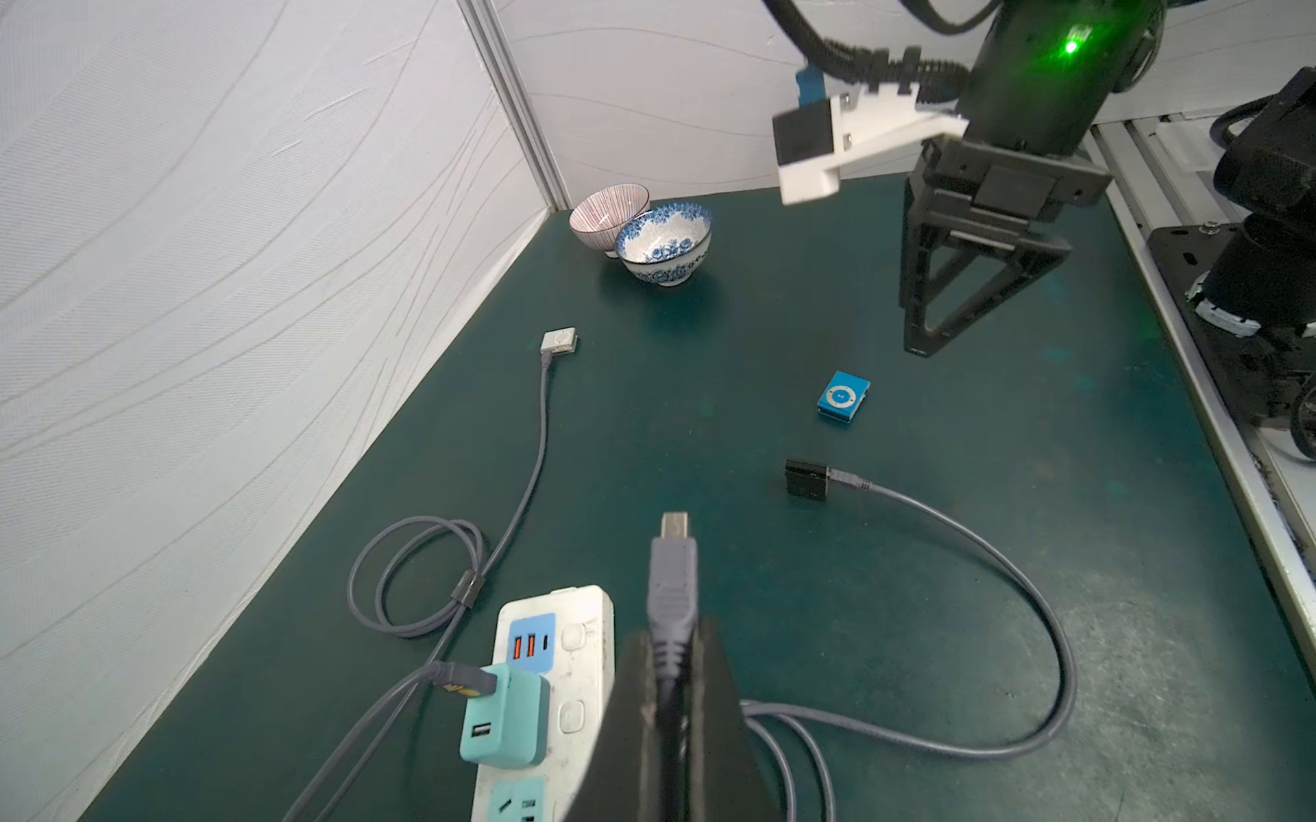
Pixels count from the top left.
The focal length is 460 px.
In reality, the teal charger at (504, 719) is 0.046 metres wide.
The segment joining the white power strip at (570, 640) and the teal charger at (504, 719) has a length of 0.067 metres.
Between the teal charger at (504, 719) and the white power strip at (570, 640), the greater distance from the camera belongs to the white power strip.
